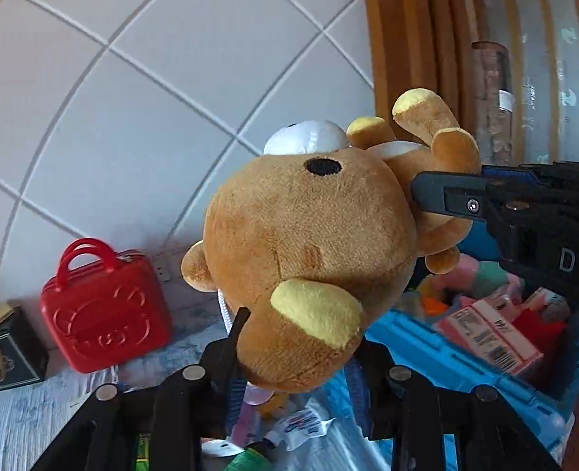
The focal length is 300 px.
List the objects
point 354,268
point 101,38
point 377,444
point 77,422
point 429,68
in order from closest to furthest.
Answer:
point 77,422 → point 354,268 → point 377,444 → point 101,38 → point 429,68

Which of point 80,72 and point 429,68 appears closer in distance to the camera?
point 80,72

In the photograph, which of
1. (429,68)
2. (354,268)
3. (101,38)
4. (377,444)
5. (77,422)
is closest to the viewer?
(77,422)

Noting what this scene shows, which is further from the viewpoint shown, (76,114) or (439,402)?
(76,114)

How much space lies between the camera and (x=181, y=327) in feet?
2.38

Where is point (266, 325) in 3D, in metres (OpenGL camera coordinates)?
(-0.007, -0.026, -0.082)

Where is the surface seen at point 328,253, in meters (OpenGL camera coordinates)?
(0.012, -0.006, -0.093)

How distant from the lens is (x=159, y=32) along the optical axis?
0.53 metres

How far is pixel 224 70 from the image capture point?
63.5cm

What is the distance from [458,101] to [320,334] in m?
0.92

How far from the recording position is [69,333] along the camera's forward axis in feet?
1.61

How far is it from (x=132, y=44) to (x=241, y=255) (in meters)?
0.70

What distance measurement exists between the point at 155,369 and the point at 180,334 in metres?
0.12

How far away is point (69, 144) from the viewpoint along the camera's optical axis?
533 mm

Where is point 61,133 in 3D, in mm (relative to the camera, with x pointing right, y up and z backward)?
(-539, 243, -512)

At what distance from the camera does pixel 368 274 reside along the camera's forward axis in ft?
0.31

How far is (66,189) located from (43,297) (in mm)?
265

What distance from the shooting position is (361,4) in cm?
68.4

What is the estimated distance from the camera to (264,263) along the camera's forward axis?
0.316ft

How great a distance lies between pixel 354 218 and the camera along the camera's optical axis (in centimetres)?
9.5

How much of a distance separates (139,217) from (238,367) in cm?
69.5

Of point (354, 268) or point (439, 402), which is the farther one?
point (354, 268)

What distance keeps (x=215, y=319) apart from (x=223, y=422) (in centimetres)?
73.0
